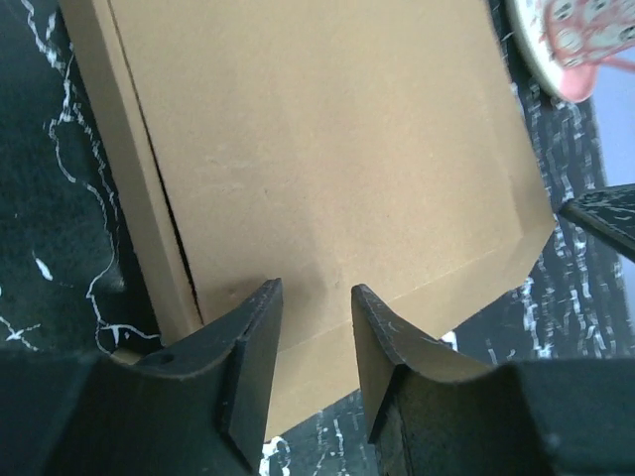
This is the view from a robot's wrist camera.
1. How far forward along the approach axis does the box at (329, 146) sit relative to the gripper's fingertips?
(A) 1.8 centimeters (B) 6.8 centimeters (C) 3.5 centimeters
(B)
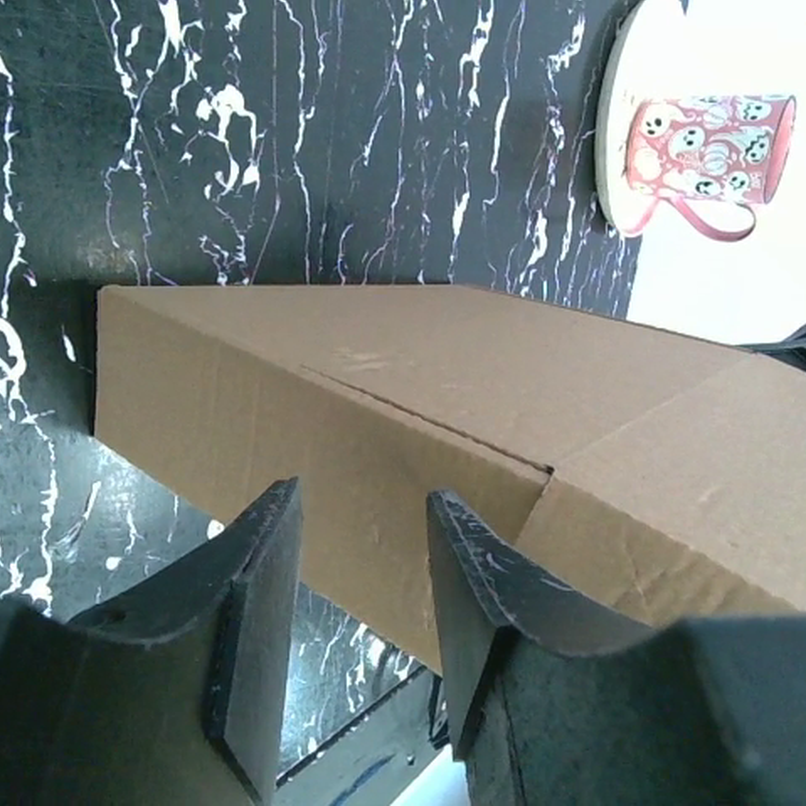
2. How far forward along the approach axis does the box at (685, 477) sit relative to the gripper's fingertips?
0.5 centimeters.
